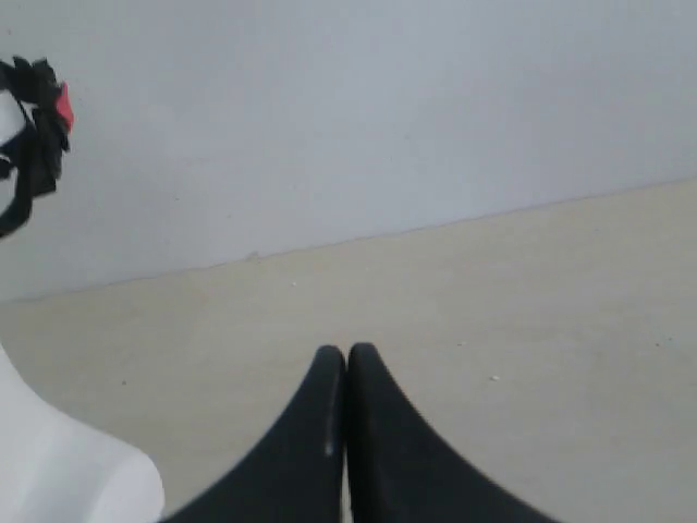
- How far left or right should I steer the arm to line up with the chin strap near (35, 149)? Roughly is fine. Spell it out.
- Left: six inches
- Distance from the jaw tips to the chin strap near (35, 149) along the approach axis? Roughly is fine. Spell it out.
- Seven inches
